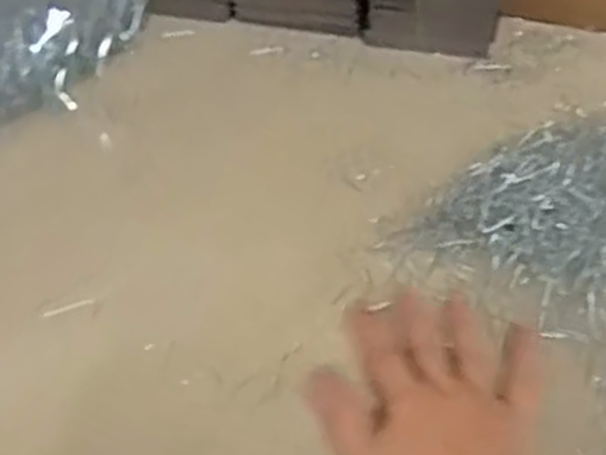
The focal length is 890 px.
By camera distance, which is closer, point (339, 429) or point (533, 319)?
point (339, 429)

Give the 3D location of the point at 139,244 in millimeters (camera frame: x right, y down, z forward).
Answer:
(-96, 9, 535)

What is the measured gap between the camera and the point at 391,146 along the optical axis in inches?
23.63

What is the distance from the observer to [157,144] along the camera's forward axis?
604mm

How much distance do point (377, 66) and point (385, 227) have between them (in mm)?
184

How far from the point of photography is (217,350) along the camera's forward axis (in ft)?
1.55

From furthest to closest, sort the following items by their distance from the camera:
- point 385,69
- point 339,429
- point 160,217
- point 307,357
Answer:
point 385,69
point 160,217
point 307,357
point 339,429

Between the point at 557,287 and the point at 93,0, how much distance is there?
39.2cm

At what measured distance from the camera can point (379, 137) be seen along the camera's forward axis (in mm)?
608

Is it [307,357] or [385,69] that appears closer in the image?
[307,357]

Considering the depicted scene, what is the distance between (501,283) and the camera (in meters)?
0.51

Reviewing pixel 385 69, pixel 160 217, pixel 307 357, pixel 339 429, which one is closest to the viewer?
pixel 339 429

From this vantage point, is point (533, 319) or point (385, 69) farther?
point (385, 69)

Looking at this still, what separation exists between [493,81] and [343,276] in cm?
23.8

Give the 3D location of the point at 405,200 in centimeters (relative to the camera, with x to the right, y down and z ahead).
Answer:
(6.6, -1.7, 56.1)

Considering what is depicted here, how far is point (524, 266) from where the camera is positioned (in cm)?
50.8

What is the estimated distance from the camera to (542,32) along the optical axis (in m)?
0.72

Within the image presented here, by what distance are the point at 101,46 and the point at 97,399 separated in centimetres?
30.2

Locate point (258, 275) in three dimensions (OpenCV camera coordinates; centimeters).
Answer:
(-2.5, 2.7, 51.7)

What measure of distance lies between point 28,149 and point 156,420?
235mm

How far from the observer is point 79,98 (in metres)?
0.63

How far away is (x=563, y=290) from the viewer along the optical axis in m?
0.48

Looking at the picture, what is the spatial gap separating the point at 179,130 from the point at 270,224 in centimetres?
11.2
